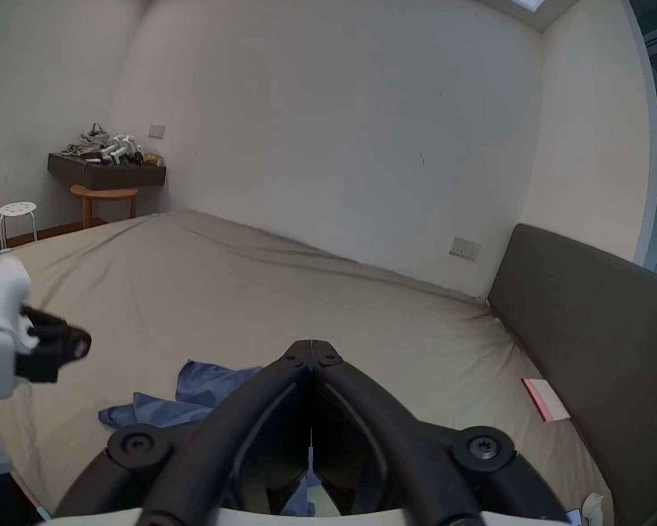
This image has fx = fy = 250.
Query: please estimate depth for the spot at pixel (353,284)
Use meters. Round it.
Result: 1.11 m, roughly.
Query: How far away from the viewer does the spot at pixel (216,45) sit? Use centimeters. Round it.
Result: Approximately 113 cm.
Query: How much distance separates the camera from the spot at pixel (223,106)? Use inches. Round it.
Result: The camera is 50 in from the spot at pixel (223,106).
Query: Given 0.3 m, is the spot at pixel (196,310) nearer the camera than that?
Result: no
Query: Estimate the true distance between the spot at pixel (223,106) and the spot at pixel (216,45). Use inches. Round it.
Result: Just about 19 in.
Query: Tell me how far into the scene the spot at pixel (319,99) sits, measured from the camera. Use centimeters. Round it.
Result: About 118 cm from the camera.
